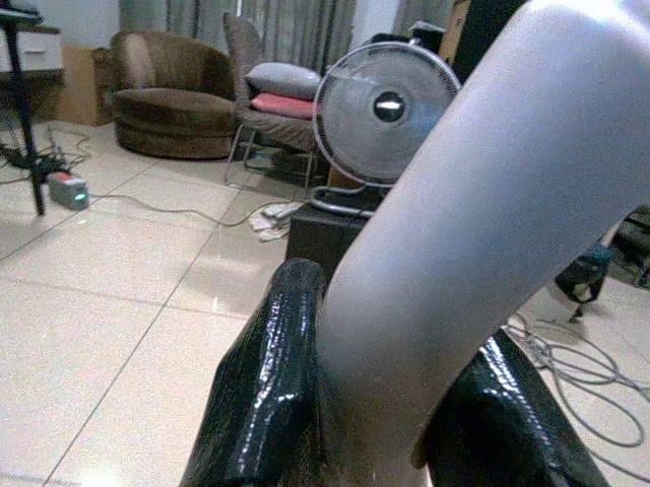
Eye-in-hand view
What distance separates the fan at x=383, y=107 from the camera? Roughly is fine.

1091 millimetres.

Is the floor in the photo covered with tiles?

Yes, it is tiled.

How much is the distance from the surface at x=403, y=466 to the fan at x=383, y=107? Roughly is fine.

1110 millimetres.

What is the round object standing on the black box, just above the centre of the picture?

An electric fan.

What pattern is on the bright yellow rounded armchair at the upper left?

The armchair is brown, not yellow.

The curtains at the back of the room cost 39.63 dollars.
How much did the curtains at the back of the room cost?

39.63 dollars.

